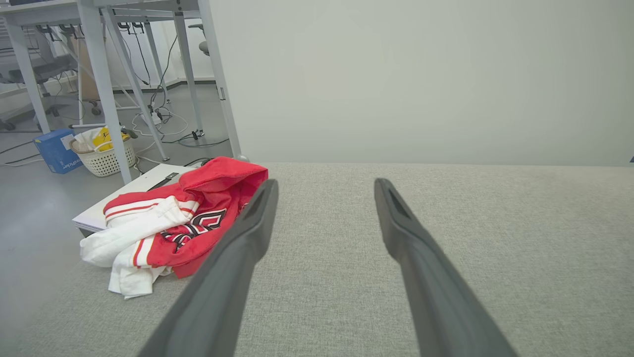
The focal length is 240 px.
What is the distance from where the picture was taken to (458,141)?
2.145ft

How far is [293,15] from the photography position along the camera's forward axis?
553mm

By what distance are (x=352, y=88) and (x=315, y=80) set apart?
0.326 feet

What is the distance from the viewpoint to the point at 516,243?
0.278 metres

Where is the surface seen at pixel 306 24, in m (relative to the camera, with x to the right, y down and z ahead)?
(-0.022, -0.342, 0.558)

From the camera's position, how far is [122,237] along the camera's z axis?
27.1 centimetres

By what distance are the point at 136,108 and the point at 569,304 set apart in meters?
2.861

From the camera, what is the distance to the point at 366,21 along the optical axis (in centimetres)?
53.8

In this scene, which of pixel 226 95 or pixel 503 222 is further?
pixel 226 95

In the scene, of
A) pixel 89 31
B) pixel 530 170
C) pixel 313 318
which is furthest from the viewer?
pixel 89 31

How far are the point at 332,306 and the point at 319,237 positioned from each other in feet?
0.282

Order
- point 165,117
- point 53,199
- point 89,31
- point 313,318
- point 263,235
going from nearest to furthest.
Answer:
point 263,235 < point 313,318 < point 89,31 < point 53,199 < point 165,117

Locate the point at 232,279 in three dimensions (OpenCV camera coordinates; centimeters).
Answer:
(-2.3, 2.9, 6.4)

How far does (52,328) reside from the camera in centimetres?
22.5

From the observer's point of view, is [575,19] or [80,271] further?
[575,19]

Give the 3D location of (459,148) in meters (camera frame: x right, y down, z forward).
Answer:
(0.401, -0.060, 0.666)

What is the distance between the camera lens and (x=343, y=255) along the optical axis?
27.8cm

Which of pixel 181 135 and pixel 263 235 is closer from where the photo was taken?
pixel 263 235

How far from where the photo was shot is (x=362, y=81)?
0.608 meters

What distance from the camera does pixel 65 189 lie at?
45.46 inches

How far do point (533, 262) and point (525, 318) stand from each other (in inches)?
2.92

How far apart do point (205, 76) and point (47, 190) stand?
2045mm

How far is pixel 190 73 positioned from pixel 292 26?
1085 millimetres
